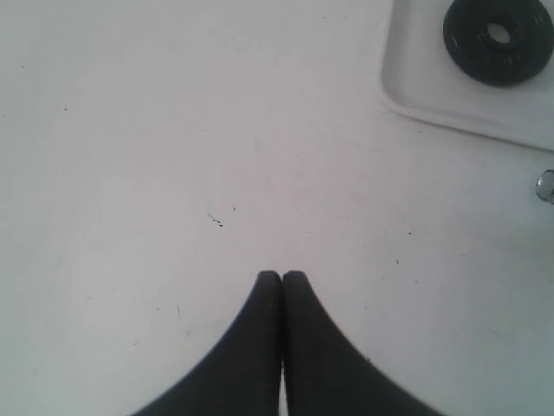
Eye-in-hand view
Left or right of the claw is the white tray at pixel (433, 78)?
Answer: right
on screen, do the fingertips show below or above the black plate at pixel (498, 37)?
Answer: below
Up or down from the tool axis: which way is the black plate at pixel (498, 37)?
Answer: up
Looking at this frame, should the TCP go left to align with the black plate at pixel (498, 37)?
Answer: no
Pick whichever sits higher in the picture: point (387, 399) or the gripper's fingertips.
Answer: the gripper's fingertips
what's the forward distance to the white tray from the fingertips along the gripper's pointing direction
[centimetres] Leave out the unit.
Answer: 27.9
